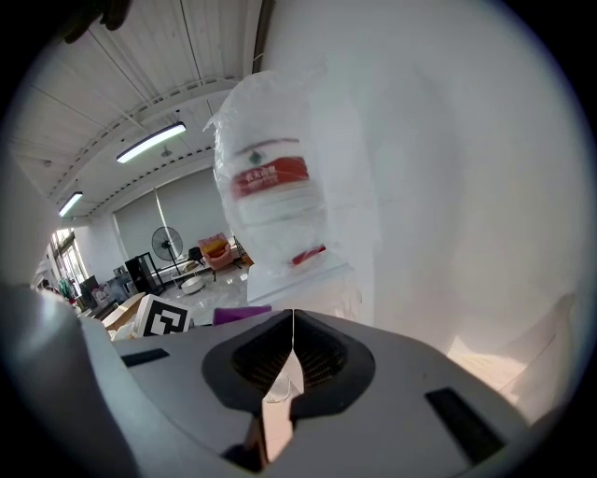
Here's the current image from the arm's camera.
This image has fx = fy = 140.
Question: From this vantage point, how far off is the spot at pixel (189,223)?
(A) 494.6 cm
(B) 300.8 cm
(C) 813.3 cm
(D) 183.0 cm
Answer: (B) 300.8 cm

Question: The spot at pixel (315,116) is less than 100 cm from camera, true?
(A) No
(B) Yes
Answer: (B) Yes

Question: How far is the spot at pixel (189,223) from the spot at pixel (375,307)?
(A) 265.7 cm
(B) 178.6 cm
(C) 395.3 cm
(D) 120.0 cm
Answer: (C) 395.3 cm

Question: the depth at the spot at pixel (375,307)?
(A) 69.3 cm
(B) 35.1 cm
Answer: (A) 69.3 cm

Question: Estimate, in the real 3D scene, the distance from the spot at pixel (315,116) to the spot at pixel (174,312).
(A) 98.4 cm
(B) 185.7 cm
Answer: (A) 98.4 cm

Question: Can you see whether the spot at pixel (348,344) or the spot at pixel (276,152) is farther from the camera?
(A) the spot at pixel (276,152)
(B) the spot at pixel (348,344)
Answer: (A) the spot at pixel (276,152)

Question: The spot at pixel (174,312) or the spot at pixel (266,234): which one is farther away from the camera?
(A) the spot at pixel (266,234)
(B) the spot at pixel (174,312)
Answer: (A) the spot at pixel (266,234)

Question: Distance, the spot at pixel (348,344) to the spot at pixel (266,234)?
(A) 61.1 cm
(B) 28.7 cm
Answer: (B) 28.7 cm

